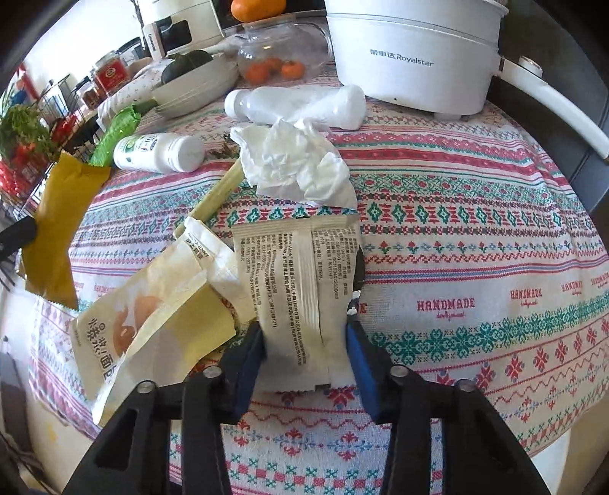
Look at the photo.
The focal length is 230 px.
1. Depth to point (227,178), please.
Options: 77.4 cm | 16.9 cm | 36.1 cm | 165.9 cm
16.9 cm
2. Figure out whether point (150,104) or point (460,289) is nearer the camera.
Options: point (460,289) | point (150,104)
point (460,289)
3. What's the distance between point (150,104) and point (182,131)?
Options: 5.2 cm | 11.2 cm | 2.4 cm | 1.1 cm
11.2 cm
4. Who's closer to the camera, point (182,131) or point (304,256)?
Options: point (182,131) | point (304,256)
point (304,256)
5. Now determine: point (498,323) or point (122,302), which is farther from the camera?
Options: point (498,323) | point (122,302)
point (122,302)
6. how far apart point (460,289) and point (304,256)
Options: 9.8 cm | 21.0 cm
9.8 cm
